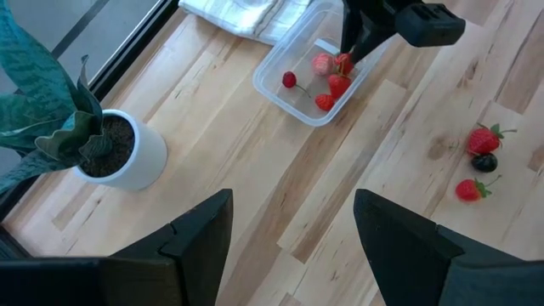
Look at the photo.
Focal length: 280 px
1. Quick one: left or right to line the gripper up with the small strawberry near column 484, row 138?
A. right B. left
A
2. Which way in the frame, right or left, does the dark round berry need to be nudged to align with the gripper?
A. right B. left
B
